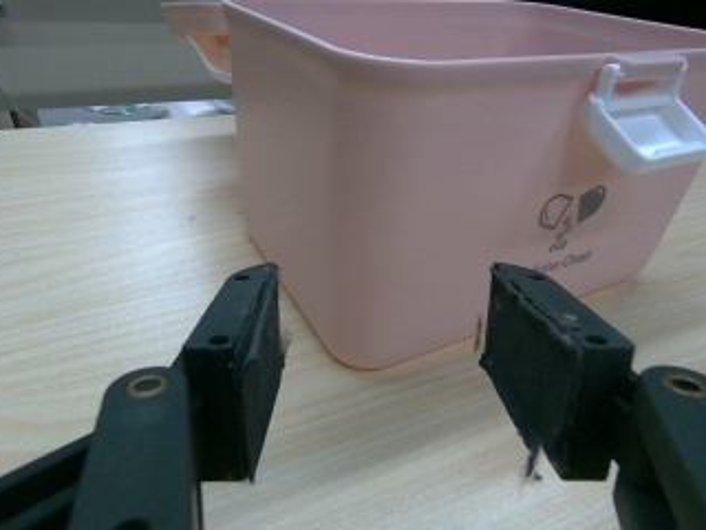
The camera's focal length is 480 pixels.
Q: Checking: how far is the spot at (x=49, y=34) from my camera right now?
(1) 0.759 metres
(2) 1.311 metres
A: 2
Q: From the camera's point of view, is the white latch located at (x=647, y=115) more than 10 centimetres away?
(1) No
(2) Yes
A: 2
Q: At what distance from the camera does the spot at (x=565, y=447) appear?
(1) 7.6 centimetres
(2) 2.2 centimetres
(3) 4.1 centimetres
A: 1
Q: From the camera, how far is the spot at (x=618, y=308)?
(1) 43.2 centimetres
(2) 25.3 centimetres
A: 2
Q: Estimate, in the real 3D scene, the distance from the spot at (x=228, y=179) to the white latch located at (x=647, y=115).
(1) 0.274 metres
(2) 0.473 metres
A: 1
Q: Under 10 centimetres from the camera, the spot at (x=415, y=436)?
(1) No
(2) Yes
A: 1
